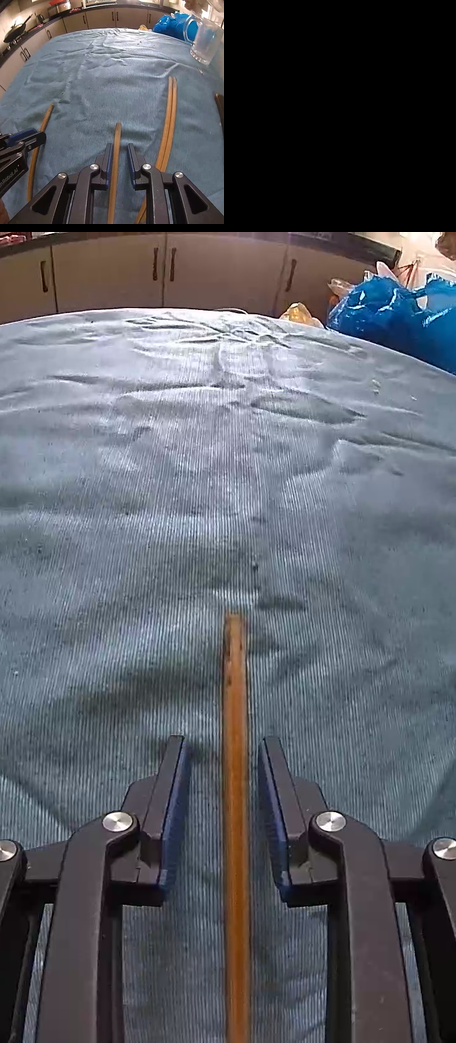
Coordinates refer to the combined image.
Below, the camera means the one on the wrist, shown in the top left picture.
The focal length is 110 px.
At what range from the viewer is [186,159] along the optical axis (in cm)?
10.7

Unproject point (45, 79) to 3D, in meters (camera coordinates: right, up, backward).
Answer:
(-0.156, 0.079, -0.206)

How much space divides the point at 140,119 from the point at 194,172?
115 millimetres

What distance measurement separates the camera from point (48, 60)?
25.3 centimetres

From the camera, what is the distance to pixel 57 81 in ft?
0.640

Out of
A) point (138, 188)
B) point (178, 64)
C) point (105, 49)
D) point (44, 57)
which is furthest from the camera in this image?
point (44, 57)

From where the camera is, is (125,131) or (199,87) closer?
(125,131)

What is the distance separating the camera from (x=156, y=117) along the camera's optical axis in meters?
0.141

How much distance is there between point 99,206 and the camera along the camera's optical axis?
9.0cm

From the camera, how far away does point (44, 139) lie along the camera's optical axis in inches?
5.09

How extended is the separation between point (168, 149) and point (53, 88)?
0.224 m

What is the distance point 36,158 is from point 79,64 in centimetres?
20.4

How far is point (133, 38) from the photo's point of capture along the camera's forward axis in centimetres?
26.8

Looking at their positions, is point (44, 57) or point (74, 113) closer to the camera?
point (74, 113)

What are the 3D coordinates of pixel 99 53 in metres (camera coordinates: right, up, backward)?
(-0.031, 0.141, -0.228)

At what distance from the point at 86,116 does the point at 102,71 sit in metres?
0.097

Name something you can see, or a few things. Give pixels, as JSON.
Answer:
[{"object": "glass mug", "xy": [205, 44]}]

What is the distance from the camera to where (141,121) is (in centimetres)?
14.0
